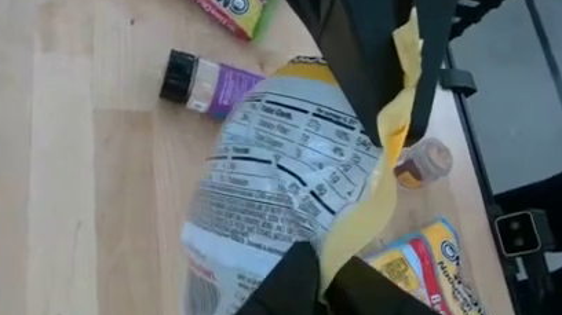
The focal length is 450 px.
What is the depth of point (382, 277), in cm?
8.3
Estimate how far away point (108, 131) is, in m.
0.37
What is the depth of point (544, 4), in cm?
241.3
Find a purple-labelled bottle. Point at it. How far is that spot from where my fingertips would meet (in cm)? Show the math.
Where the fingertips would meet: at (310, 256), depth ≈ 11.0 cm
Purple-labelled bottle: at (205, 84), depth ≈ 37.7 cm
Ahead = object depth - fingertip depth = 37.7 - 11.0 = 26.7 cm
Right of the fingertips ≈ -6.4 cm
Down from the fingertips ≈ -9.8 cm
Straight-line distance = √(ahead² + right² + down²) = √(26.7² + (-6.4)² + (-9.8)²) = 29.2 cm
